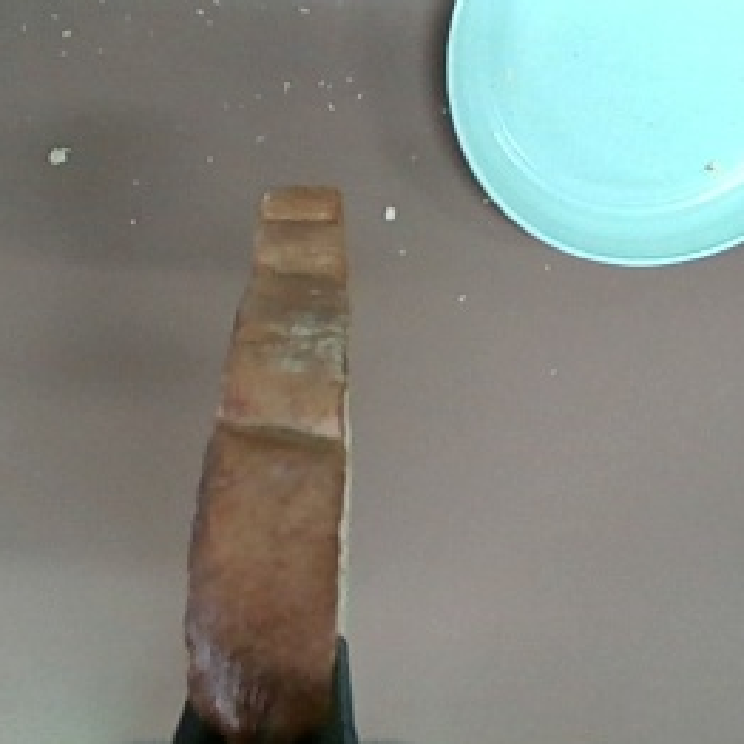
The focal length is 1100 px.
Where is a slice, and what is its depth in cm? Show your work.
Position in the image: (276, 481)
Edges: (203, 471), (347, 481)
Apparent size = √((347 − 203)² + (481 − 471)²) = 144 px
Physical size ≈ 1.8 cm
Distance from the camera = focal length × physical size ÷ apparent size = 1100 × 1.8 ÷ 144 = 13.8 cm
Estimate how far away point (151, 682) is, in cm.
62.4
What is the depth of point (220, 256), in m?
0.515
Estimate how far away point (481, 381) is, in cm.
56.1
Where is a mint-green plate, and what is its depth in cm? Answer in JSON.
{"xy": [677, 32], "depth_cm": 48.7}
